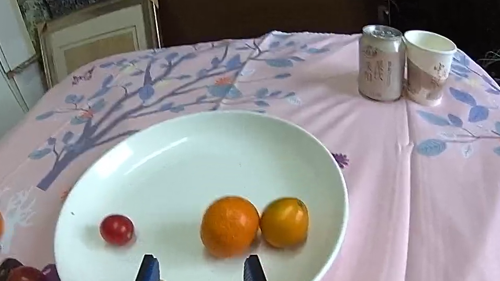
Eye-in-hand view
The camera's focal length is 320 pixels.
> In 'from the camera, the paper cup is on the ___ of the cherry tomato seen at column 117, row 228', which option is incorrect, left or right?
left
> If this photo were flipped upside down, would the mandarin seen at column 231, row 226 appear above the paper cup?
yes
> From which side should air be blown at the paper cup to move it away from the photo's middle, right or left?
left
